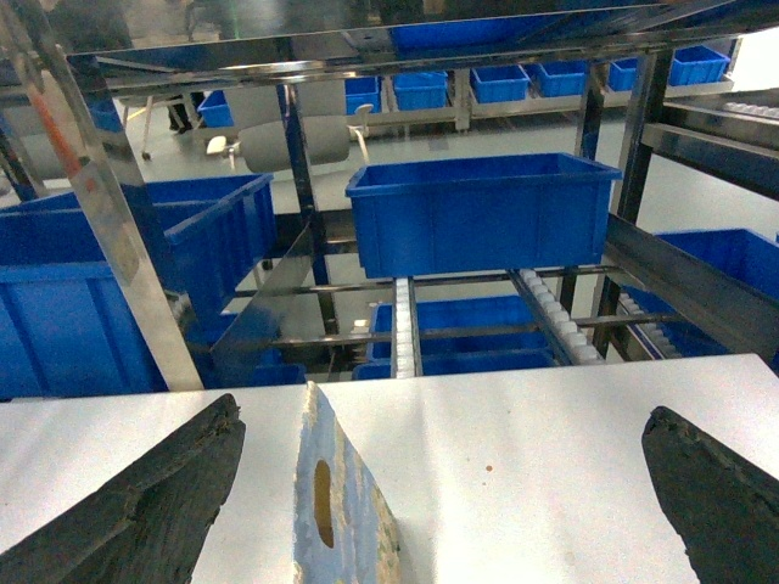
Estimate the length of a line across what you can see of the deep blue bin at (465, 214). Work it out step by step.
Real span ≈ 44.1 cm
Opposite edges: (354, 222), (607, 206)
Span in the image = √((607 - 354)² + (222 - 206)²) = 254 px
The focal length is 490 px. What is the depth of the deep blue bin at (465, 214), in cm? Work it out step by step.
Distance = focal length · real span / span in the image = 490 · 44.1 / 254 = 85.1 cm
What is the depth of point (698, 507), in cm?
8.4
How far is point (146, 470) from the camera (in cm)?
7.4
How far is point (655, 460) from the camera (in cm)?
9.6
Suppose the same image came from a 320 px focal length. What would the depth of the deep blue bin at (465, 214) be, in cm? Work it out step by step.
Distance = focal length · real span / span in the image = 320 · 44.1 / 254 = 55.6 cm
